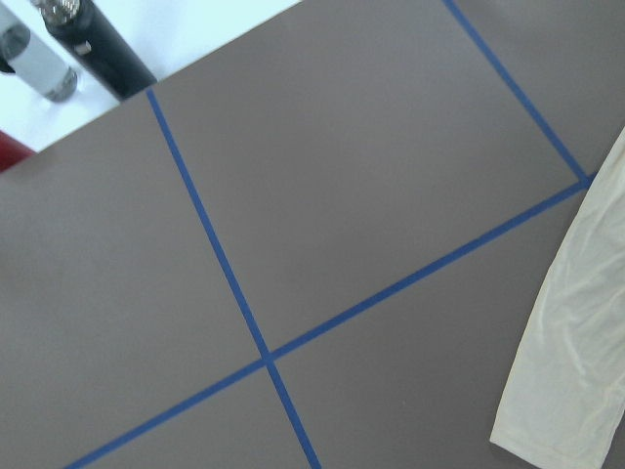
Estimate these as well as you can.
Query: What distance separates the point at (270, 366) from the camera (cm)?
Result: It's about 50.5 cm away.
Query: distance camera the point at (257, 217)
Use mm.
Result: 555 mm, roughly.
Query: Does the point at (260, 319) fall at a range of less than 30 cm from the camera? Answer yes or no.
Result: no
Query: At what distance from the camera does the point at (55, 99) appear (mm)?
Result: 763 mm from the camera.
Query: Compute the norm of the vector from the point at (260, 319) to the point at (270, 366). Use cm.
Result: Roughly 5.4 cm.
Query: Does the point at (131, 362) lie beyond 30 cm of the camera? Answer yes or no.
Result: yes
